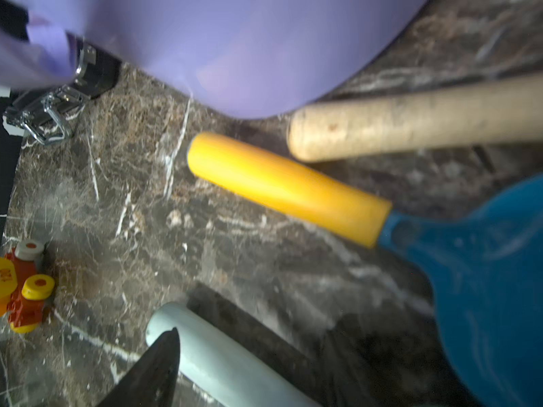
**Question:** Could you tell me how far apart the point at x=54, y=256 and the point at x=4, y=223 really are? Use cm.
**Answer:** 33.4

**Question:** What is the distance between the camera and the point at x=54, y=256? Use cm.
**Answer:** 25.4

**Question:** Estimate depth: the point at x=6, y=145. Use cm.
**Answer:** 40.7

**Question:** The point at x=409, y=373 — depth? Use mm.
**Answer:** 87

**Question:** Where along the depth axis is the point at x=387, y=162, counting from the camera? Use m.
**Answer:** 0.100

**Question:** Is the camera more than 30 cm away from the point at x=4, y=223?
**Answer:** yes

